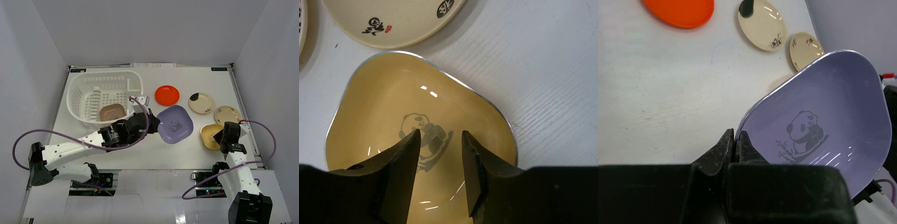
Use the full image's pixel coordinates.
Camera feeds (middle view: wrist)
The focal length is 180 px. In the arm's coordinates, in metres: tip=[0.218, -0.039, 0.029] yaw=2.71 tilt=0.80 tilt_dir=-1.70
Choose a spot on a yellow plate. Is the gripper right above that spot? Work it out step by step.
Yellow plate: at (387, 93)
Going straight down, the gripper lands at: (444, 132)
Gap right in the picture ≈ -0.052 m
Gap up in the picture ≈ 0.033 m
Picture right, in the arm's axes = (cos(yaw), sin(yaw)) = (cos(2.71), sin(2.71)) = (-0.908, 0.418)
Picture up, in the arm's axes = (-sin(yaw), cos(yaw)) = (-0.418, -0.908)
Move = gap right × picture right + gap up × picture up = -0.052 × (-0.908, 0.418) + 0.033 × (-0.418, -0.908) = (0.033, -0.052) m
Target = tip + move = (0.218, -0.039) + (0.033, -0.052) = (0.251, -0.091) m
Distance to move = √(0.033² + (-0.052)²) = 0.062 m
Lined up (within 0.02 m)? 0.062 ≥ 0.02, so no
